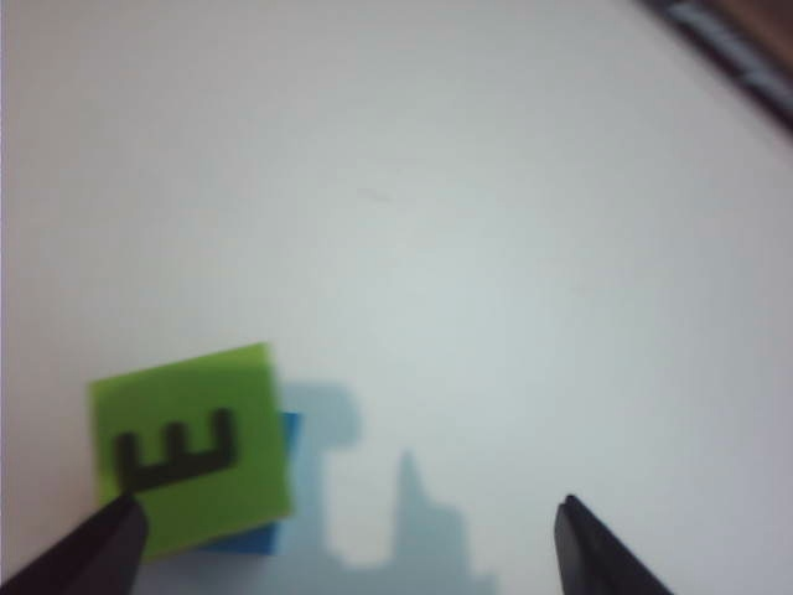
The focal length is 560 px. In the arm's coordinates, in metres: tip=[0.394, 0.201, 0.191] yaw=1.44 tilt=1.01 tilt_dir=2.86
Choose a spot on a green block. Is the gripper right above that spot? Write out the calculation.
Green block: pixel (188, 436)
Going straight down, the gripper lands at: (295, 540)
Offset right in the image: about -0.036 m
Offset up in the image: about 0.021 m
Image right, in the arm's axes = (cos(yaw), sin(yaw)) = (cos(1.44), sin(1.44)) = (0.130, 0.991)
Image up, in the arm's axes = (-sin(yaw), cos(yaw)) = (-0.991, 0.130)
Move = offset right * image right + offset up * image up = -0.036 * (0.130, 0.991) + 0.021 * (-0.991, 0.130) = (-0.025, -0.033) m
Goal = tip + move = (0.394, 0.201) + (-0.025, -0.033) = (0.369, 0.168) m
Length of the move = sqrt((-0.025)^2 + (-0.033)^2) = 0.041 m
Lined up (within 0.02 m)? 0.041 >= 0.02, so no
